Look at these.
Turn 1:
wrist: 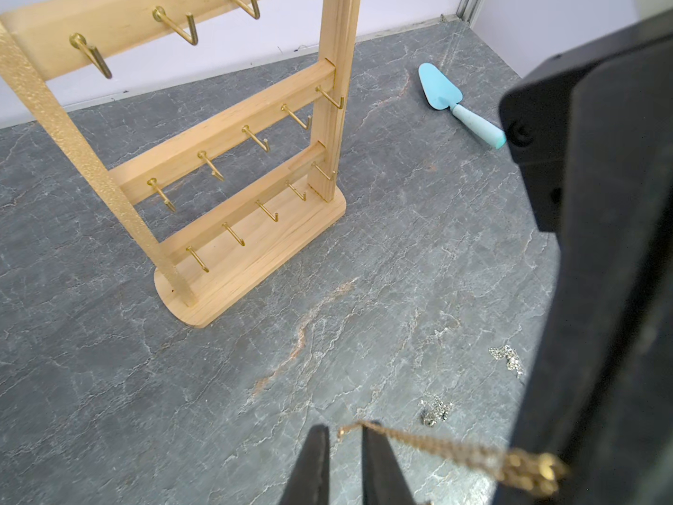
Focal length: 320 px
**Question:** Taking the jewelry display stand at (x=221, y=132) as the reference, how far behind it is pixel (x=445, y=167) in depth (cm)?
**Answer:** 26.2 cm

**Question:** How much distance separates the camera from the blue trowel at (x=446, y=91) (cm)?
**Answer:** 57.4 cm

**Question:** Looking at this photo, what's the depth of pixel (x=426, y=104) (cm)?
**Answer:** 57.0 cm

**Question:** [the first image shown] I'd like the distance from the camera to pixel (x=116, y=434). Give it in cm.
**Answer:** 30.3 cm

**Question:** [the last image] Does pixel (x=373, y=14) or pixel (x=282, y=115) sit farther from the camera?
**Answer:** pixel (x=373, y=14)

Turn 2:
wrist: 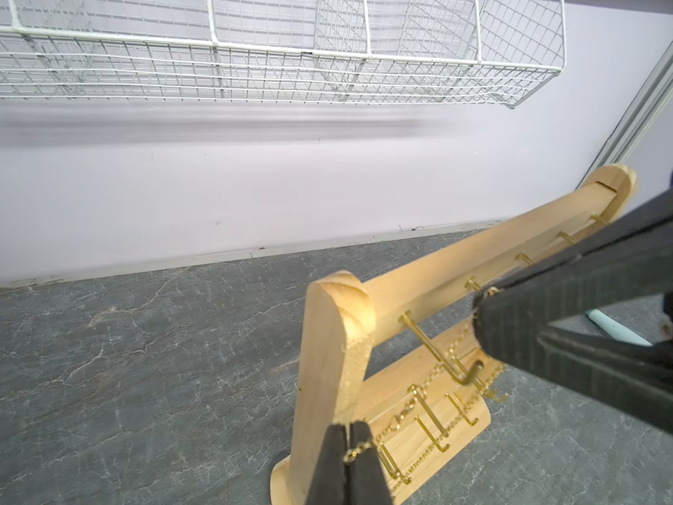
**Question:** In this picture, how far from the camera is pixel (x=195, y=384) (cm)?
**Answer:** 36.1 cm

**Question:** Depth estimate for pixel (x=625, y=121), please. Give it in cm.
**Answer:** 64.6 cm

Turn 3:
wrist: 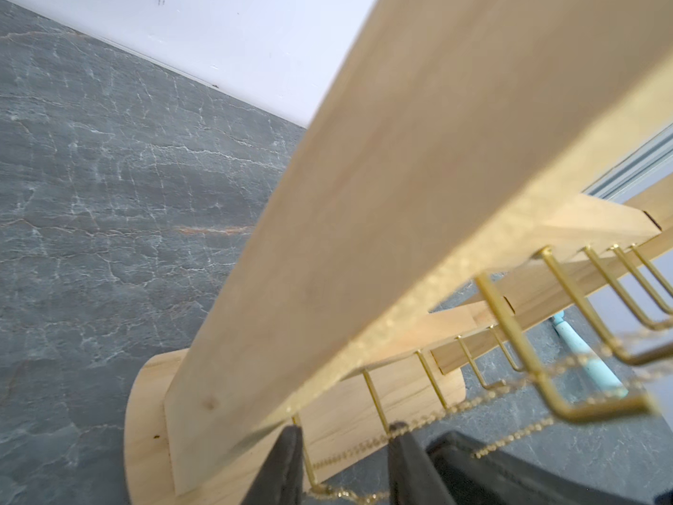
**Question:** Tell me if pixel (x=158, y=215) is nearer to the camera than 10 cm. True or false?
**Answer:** false

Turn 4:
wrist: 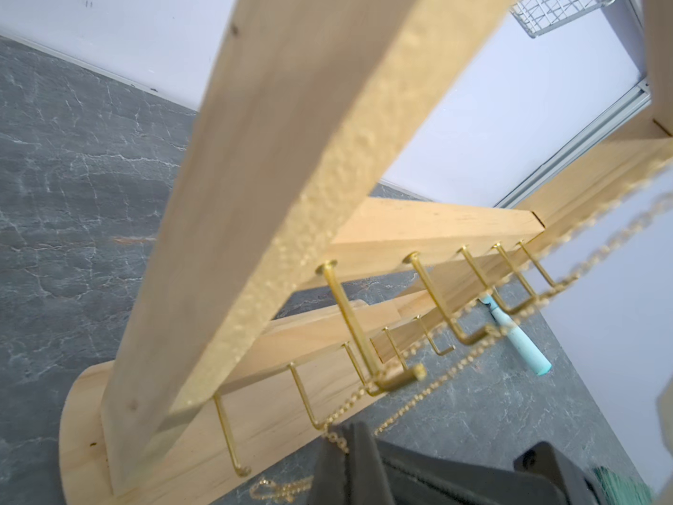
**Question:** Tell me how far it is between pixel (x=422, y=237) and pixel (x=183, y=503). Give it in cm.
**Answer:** 18.6 cm

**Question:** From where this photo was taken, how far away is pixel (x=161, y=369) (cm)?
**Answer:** 8.8 cm

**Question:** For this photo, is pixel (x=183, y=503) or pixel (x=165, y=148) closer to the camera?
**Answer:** pixel (x=183, y=503)

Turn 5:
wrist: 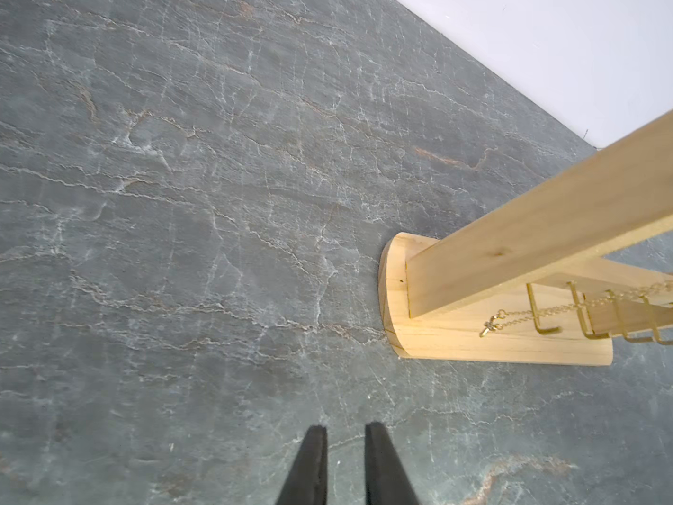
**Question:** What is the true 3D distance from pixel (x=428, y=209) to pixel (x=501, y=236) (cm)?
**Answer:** 12.6 cm

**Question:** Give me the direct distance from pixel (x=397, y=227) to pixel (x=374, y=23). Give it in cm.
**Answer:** 22.8 cm

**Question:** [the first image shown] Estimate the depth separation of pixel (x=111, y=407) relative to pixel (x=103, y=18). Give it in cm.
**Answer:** 16.2 cm

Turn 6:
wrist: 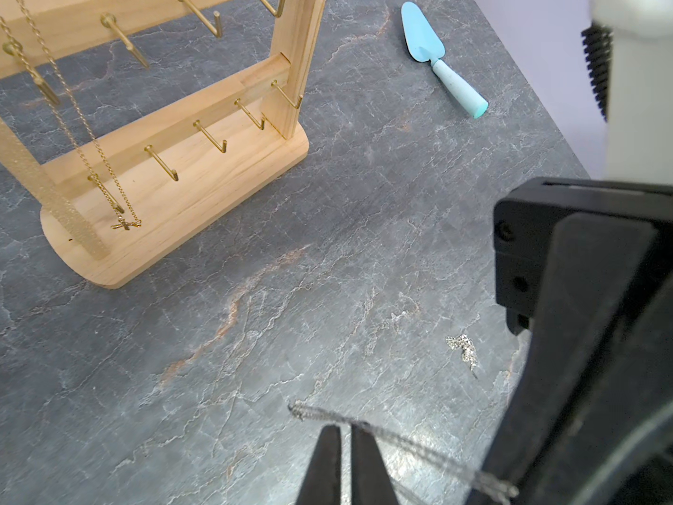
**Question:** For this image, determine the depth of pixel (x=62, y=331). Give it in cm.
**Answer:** 24.9 cm

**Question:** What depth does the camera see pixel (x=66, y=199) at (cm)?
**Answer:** 19.8 cm

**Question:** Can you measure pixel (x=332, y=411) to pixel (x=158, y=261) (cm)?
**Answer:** 20.2 cm

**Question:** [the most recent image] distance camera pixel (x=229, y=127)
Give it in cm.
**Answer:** 34.0 cm

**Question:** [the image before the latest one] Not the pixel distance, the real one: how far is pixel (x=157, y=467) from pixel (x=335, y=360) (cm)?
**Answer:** 10.5 cm

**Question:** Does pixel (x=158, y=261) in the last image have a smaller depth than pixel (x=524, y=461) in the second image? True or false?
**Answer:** true

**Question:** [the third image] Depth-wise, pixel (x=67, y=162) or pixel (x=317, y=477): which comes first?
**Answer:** pixel (x=317, y=477)

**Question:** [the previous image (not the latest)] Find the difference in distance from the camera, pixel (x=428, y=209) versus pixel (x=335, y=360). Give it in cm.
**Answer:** 8.1 cm

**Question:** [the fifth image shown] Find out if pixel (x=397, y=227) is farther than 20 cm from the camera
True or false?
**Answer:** true

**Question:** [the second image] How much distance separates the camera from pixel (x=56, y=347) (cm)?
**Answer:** 37.5 cm

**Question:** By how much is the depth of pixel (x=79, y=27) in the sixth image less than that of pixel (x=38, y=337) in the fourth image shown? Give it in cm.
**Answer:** 3.2 cm

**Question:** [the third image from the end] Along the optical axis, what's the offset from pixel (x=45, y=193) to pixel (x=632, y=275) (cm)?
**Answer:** 34.5 cm

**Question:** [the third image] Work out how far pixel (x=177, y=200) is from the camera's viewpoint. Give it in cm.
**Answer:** 25.0 cm

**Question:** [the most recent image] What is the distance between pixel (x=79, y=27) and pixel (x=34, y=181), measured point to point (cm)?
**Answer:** 7.8 cm

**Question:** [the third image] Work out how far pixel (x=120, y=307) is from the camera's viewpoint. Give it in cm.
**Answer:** 18.7 cm

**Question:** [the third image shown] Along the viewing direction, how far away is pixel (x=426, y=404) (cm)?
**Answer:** 24.5 cm

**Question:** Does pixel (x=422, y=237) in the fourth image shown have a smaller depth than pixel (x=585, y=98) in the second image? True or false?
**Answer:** true

